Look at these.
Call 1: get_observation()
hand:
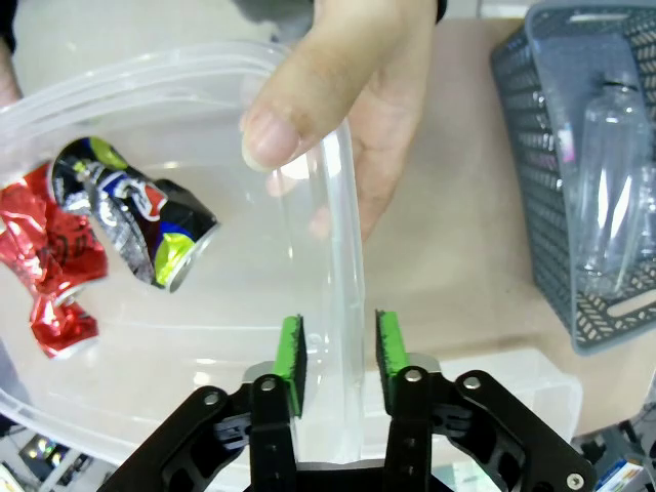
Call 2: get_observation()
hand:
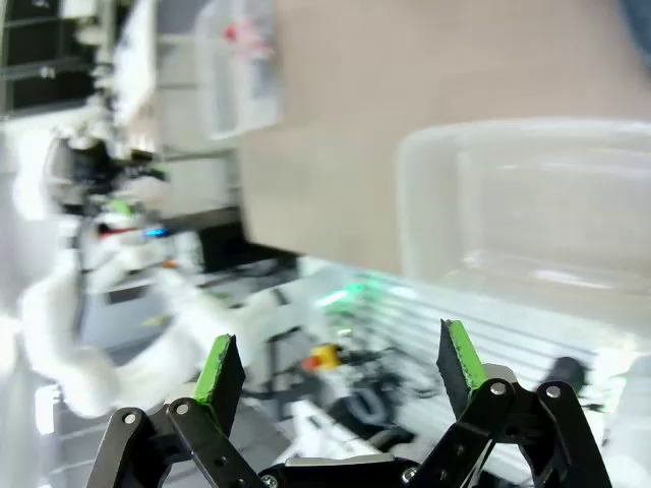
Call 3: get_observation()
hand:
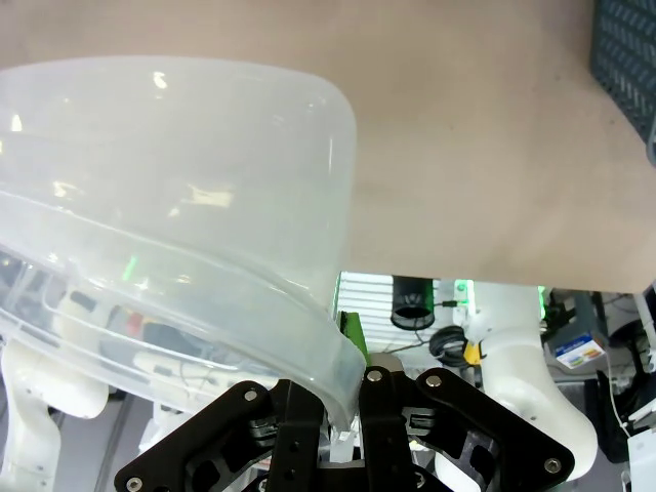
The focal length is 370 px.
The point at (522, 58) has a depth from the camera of 25 cm.
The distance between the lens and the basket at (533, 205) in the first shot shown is 33 cm.
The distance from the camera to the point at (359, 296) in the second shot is 92 cm.
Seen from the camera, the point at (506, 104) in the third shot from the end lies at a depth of 32 cm.
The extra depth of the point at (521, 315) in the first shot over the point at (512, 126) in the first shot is 7 cm.
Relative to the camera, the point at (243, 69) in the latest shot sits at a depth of 28 cm.
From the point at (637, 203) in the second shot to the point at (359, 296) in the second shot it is 70 cm.
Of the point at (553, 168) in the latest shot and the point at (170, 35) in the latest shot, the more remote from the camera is the point at (553, 168) in the latest shot.
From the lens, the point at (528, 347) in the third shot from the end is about 42 cm away.
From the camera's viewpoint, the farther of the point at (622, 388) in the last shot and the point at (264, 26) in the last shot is the point at (622, 388) in the last shot.
